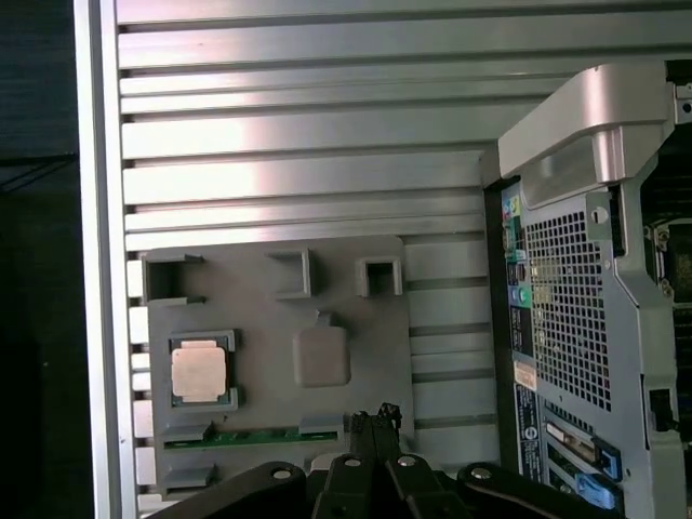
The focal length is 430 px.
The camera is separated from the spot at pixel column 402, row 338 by 14.3 inches.
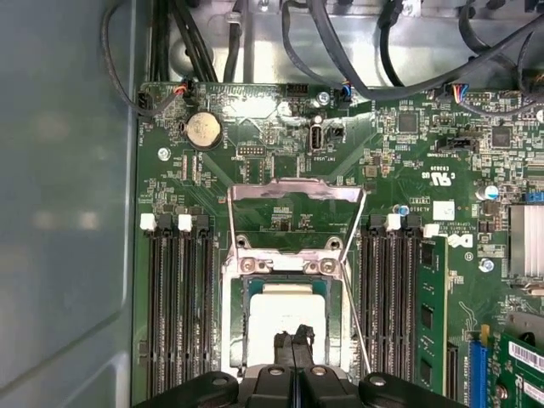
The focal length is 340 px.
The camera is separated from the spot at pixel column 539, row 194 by 7.8 inches.
